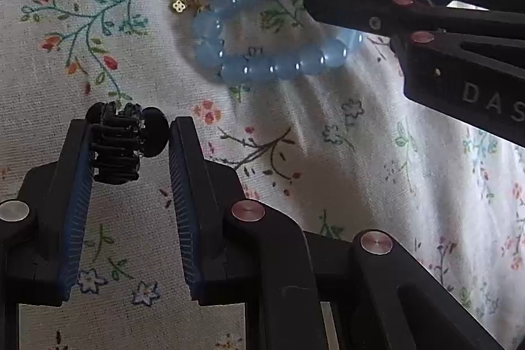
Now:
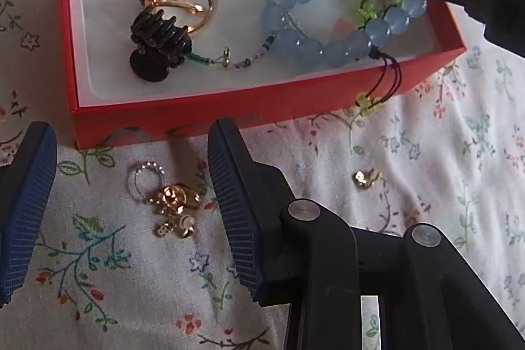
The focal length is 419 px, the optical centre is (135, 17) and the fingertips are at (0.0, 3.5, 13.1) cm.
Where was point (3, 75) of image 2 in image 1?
out of view
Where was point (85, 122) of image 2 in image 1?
out of view
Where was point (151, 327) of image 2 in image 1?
[168, 109]
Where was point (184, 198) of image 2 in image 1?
out of view
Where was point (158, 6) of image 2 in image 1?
out of view
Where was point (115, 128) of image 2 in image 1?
out of view
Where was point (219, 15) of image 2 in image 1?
out of view
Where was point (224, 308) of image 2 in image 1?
[243, 101]
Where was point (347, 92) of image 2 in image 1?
out of view
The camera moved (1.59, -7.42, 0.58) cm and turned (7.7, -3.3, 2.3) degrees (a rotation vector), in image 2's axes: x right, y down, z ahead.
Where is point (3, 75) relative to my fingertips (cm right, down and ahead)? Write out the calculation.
Same point in image 1: out of view, so can't triangulate
Depth ≈ 18.3 cm
Right of the camera ≈ -6.0 cm
Down from the camera ≈ 2.6 cm
Offset = (right, down, depth) − fingertips = (-6.0, 2.6, 18.3) − (0.0, 3.5, 13.1) = (-6.0, -0.9, 5.2) cm
Between the fingers? no
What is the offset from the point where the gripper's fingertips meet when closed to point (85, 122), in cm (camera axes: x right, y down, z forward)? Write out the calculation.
Same point in image 1: out of view, so can't triangulate
Depth ≈ 13.5 cm
Right of the camera = (x − centre x) × depth / focal length = (85 − 135) × 13.5 / 419 = -1.6 cm
Down from the camera = (y − centre y) × depth / focal length = (122 − 17) × 13.5 / 419 = 3.4 cm
Offset = (right, down, depth) − fingertips = (-1.6, 3.4, 13.5) − (0.0, 3.5, 13.1) = (-1.6, -0.1, 0.4) cm
Between the fingers? yes
